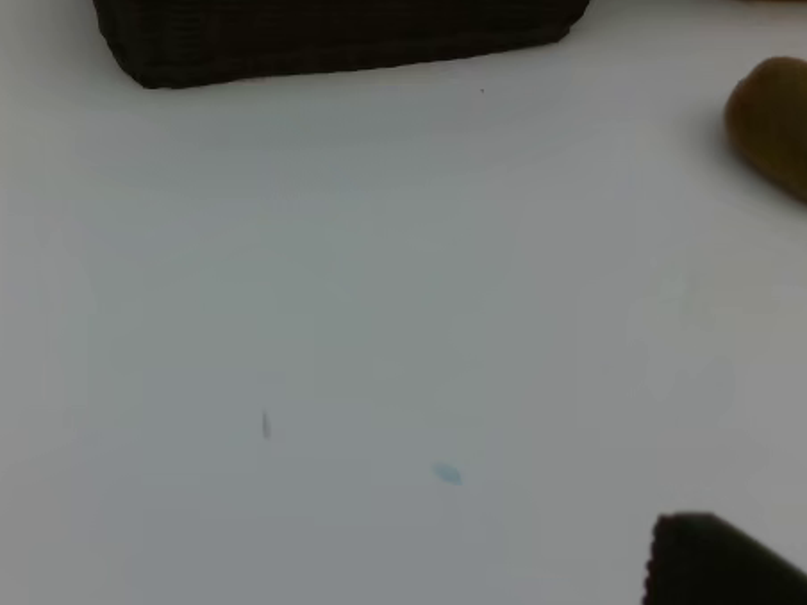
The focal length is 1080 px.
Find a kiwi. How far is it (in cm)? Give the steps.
Pixel: (784, 124)
Edges: (775, 58), (775, 186)
Size in pixels = 186 − 58 = 128 px
Real size ≈ 6.0 cm
Distance = focal length × real size / size in pixels = 1080 × 6.0 / 128 = 50.6 cm
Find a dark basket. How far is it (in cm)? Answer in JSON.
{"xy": [347, 0], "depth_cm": 51.0}
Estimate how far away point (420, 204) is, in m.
0.506
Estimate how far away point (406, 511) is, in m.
0.406
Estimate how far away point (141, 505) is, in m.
0.404
